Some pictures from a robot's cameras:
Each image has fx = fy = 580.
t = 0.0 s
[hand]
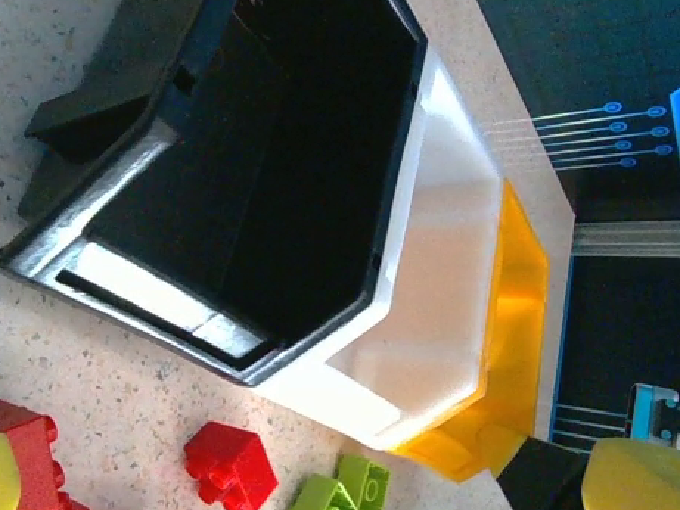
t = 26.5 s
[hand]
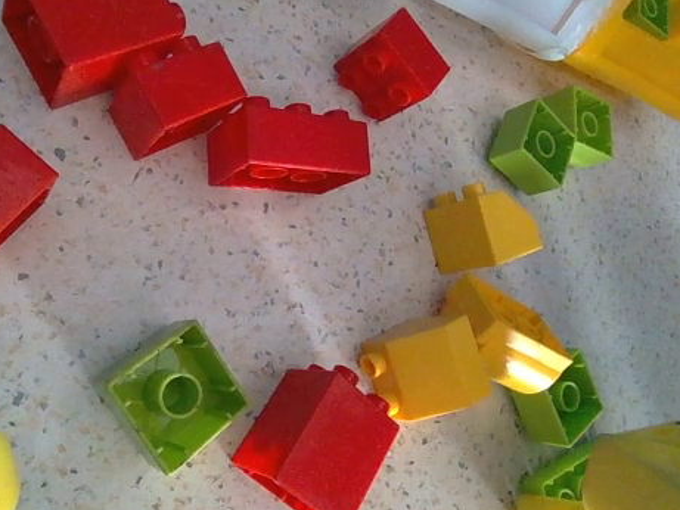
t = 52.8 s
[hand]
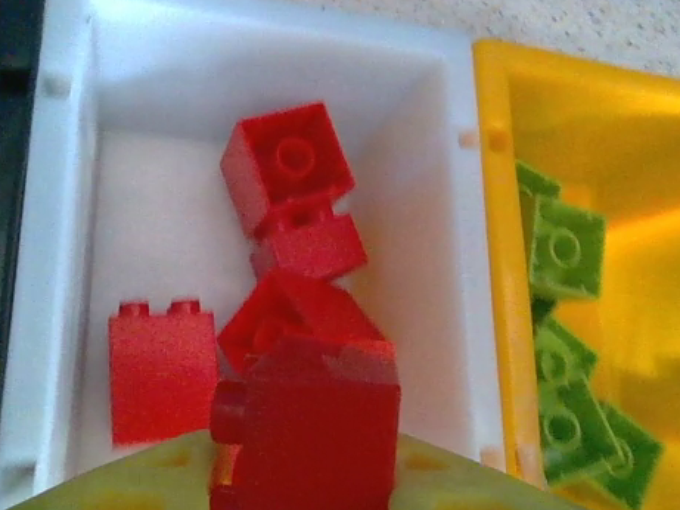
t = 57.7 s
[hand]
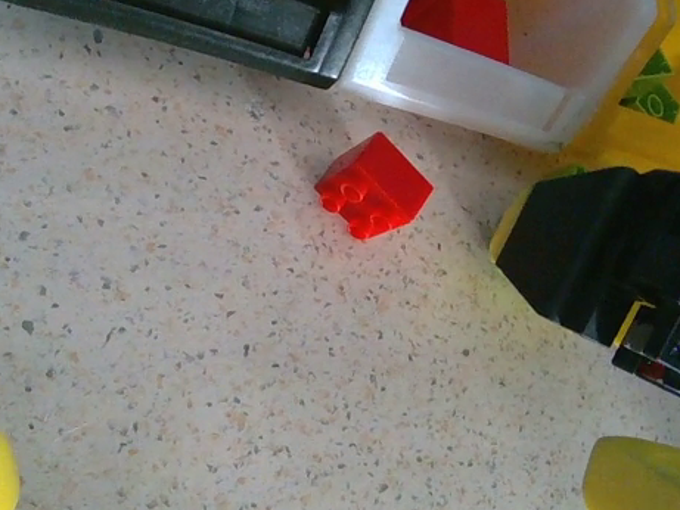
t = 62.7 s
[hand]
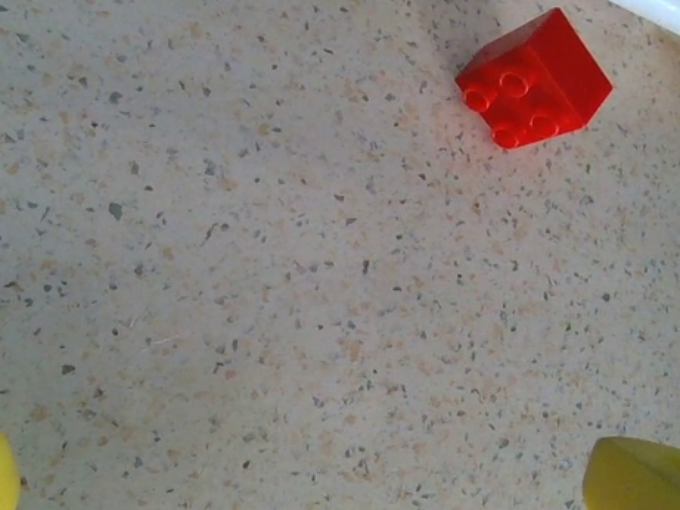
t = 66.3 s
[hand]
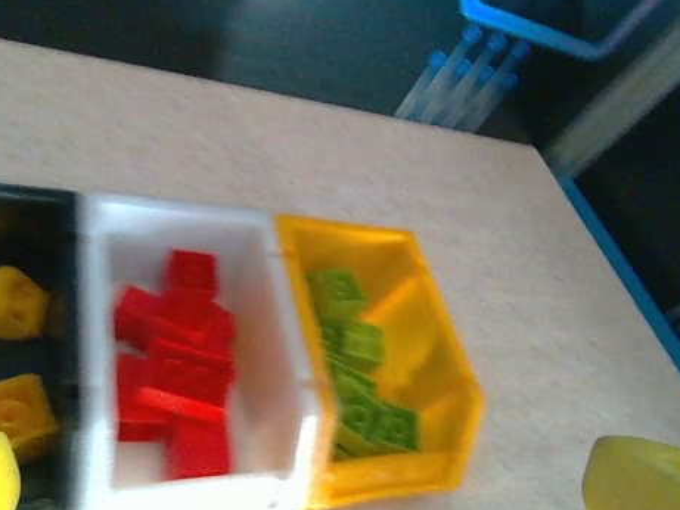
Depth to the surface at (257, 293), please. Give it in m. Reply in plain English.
Looks like 0.366 meters.
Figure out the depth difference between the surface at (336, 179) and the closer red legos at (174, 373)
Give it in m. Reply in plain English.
Looks like 0.268 meters.
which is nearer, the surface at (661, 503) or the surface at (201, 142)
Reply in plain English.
The surface at (661, 503).
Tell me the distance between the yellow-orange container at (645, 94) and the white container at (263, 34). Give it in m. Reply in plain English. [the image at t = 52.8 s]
Straight line: 0.131 meters.
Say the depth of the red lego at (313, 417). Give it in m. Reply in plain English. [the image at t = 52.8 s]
Roughly 0.076 meters.
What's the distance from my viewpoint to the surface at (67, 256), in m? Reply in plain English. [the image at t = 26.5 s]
Depth: 0.168 meters.
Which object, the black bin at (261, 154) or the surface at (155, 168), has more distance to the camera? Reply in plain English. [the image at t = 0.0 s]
The black bin at (261, 154) sits farther back.
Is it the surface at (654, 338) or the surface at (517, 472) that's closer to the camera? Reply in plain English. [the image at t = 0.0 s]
Pretty sure it's the surface at (517, 472).
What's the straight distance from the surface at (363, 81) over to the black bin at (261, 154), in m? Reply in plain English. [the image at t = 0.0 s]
I get 0.062 meters.
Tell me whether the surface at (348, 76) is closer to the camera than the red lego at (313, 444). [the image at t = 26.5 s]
No
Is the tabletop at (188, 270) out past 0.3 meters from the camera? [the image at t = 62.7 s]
No
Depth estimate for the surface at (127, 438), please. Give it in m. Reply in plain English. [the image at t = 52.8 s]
The depth is 0.160 meters.
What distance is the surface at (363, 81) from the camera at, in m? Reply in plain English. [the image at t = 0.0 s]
Close to 0.283 meters.
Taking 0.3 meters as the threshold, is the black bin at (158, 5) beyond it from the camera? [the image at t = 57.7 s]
No
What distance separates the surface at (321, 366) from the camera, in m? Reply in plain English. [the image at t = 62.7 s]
Approximately 0.163 meters.
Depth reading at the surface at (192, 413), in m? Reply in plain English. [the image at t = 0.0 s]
0.262 meters.
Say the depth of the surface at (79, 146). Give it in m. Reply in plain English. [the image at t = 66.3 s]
The camera is 0.440 meters from the surface at (79, 146).
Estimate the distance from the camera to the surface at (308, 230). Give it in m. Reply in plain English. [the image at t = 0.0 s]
0.256 meters from the camera.
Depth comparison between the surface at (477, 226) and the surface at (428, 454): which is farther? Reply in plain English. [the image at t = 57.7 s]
The surface at (477, 226) is further.
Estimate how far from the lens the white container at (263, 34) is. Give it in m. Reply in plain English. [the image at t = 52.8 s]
The white container at (263, 34) sits about 0.158 meters away.
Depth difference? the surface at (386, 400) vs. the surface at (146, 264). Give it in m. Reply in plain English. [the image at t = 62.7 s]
Approximately 0.031 meters.
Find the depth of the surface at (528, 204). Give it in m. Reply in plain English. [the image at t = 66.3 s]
0.722 meters or so.
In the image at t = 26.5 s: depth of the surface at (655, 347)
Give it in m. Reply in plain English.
Around 0.348 meters.
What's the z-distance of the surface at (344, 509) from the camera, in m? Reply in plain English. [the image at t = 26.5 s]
It's roughly 0.175 meters from the lens.
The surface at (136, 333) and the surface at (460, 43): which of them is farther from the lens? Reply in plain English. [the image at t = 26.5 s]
The surface at (460, 43) is further away.
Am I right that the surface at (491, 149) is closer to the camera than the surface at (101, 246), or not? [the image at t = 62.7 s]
No
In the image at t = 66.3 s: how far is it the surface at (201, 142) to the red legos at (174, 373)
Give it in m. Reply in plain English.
Looks like 0.267 meters.
